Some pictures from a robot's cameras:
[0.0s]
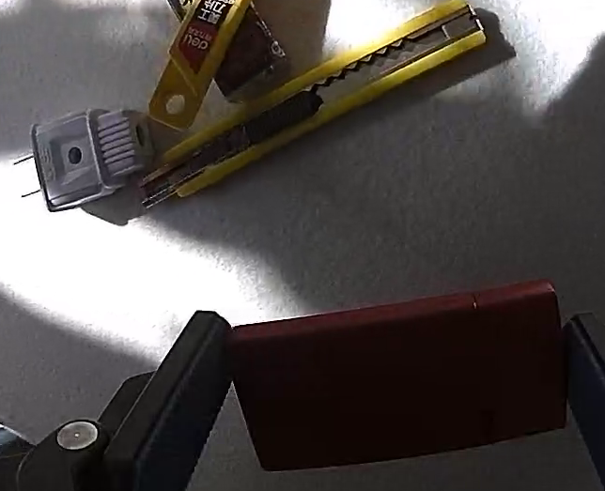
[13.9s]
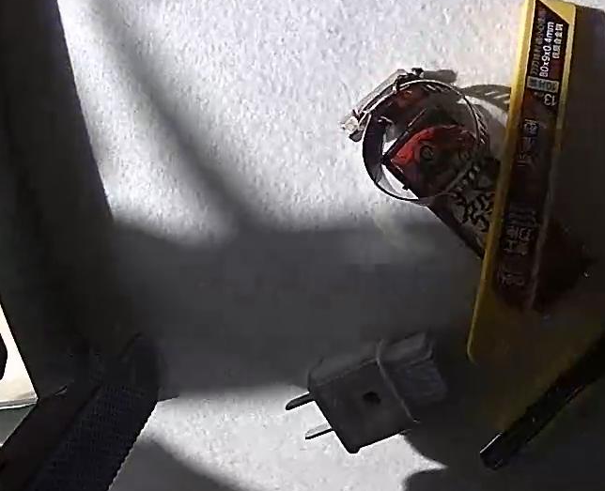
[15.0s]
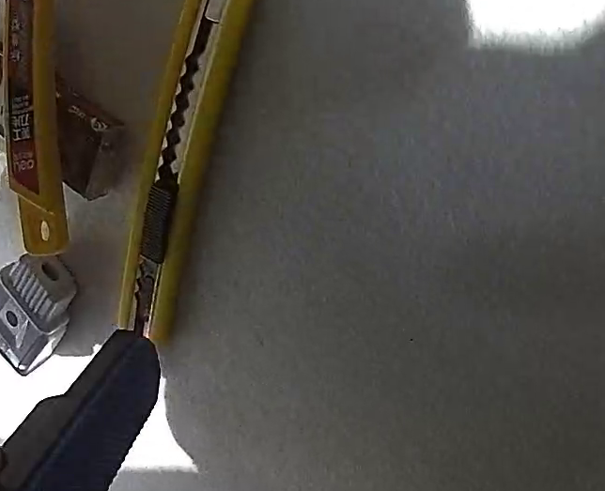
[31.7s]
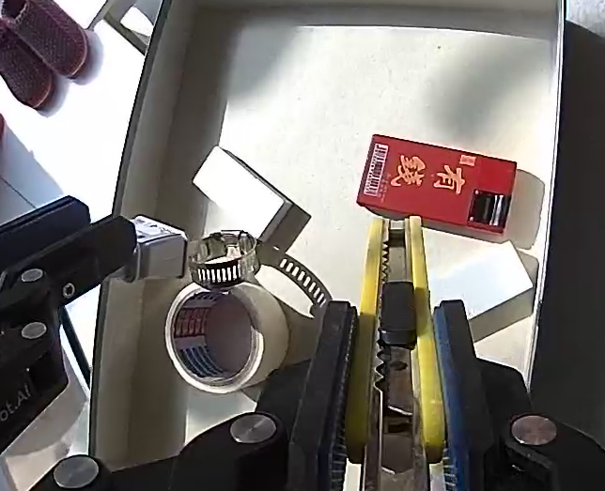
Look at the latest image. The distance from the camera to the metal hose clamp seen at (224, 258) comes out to 271 millimeters.
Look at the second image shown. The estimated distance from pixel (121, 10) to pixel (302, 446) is 175 millimeters.
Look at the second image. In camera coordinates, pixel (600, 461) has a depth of 167 millimeters.
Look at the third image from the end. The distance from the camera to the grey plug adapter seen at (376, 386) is 166 millimeters.
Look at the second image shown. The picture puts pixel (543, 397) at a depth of 163 millimeters.
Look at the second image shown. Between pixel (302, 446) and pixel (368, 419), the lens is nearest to pixel (368, 419).
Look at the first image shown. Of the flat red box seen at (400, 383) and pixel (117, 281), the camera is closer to the flat red box seen at (400, 383).
